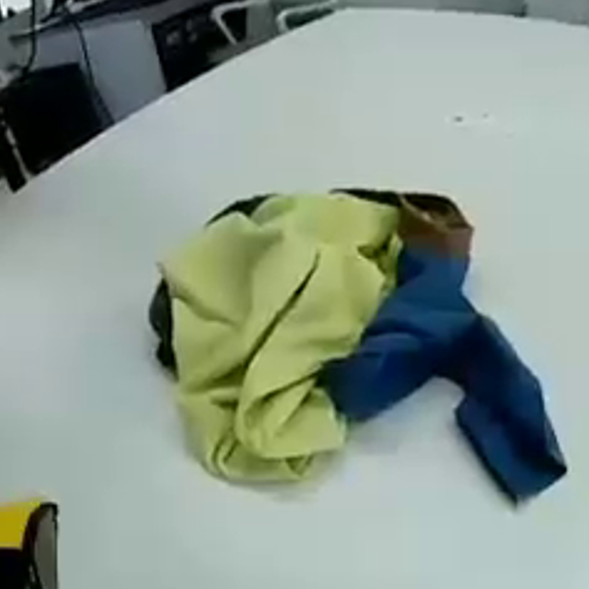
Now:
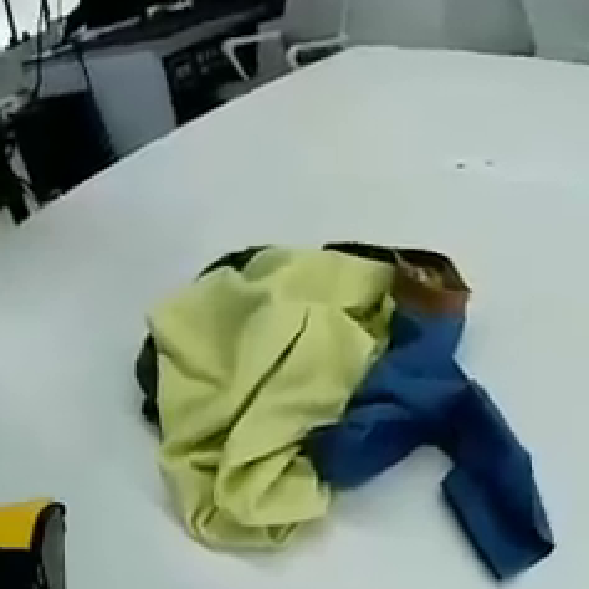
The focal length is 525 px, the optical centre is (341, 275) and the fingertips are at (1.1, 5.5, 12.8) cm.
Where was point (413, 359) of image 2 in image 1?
[423, 292]
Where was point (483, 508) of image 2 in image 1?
[496, 433]
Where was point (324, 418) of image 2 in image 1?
[338, 351]
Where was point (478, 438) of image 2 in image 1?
[488, 368]
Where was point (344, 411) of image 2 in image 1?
[358, 342]
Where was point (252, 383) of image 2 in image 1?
[267, 321]
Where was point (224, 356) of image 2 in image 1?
[238, 296]
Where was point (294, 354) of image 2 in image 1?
[307, 291]
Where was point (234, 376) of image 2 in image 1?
[249, 315]
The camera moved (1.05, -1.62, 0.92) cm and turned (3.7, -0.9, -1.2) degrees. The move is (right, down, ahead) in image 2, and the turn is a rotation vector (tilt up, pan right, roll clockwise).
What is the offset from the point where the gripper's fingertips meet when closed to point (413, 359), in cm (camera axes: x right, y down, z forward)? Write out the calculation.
Same point in image 1: (423, 292)
Lens distortion: small
Without the rotation = (423, 292) rotated by (-3.7, 0.9, 1.2) degrees = (431, 328)
Disparity in y = 328 − 359 = -31 px
Pixels from centre = 328 − 275 = 53 px
Depth = (focal length × move down − pixels from centre × move ahead) ÷ disparity = (525 × (-1.62) − 53 × 0.92) ÷ (-31) = (-850.5 − 48.76) ÷ (-31) = -899.26 ÷ (-31) = 29.0 cm
Right of the camera = (x − centre x) × depth ÷ focal length = (413 − 341) × 29.0 ÷ 525 = 4.0 cm
Down from the camera = (y − centre y) × depth ÷ focal length = (359 − 275) × 29.0 ÷ 525 = 4.6 cm
From the fingertips = (right, down, depth) − fingertips = (4.0, 4.6, 29.0) − (1.1, 5.5, 12.8) = (2.9, -0.9, 16.2) cm
Is that point where the fingertips would close? no
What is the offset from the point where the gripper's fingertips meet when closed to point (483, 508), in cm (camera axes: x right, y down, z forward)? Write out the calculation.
Same point in image 1: (496, 433)
Lens distortion: too large to triangulate
Depth by eye ≈ 23.9 cm
Right of the camera ≈ 7.1 cm
Down from the camera ≈ 11.7 cm
From the fingertips = (right, down, depth) − fingertips = (7.1, 11.7, 23.9) − (1.1, 5.5, 12.8) = (6.0, 6.2, 11.1) cm
Is that point where the fingertips would close? no
